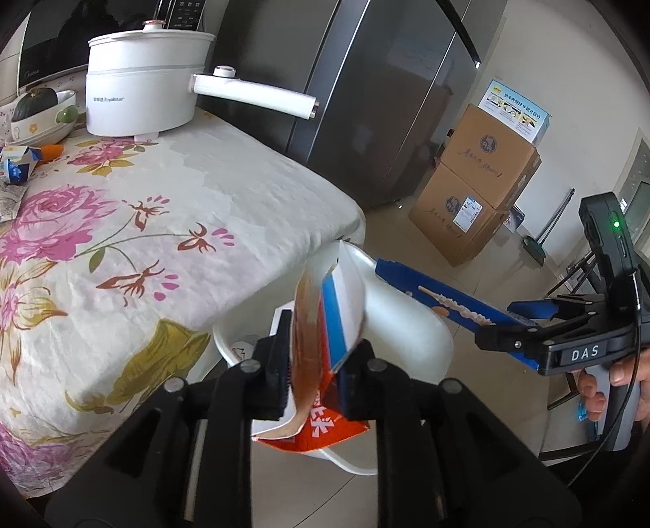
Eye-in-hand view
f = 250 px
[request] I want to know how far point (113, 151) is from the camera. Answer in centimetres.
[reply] 24.8 centimetres.
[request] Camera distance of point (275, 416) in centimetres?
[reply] 6.7 centimetres.
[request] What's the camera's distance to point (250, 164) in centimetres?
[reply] 31.6 centimetres.
